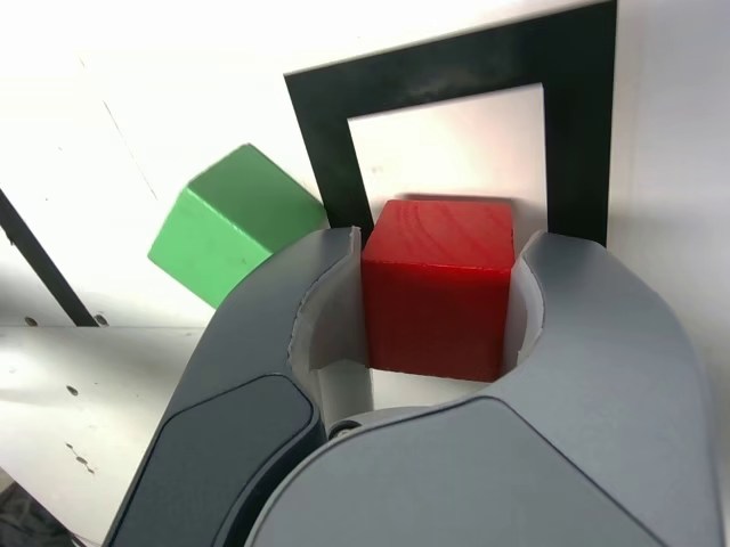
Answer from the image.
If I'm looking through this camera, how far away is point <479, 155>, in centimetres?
14.4 cm
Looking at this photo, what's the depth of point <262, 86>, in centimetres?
15.1 cm
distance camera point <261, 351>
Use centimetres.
7.9 cm
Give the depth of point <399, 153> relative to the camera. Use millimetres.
151 mm
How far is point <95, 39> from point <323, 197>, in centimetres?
9.9 cm
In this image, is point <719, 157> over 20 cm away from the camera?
no
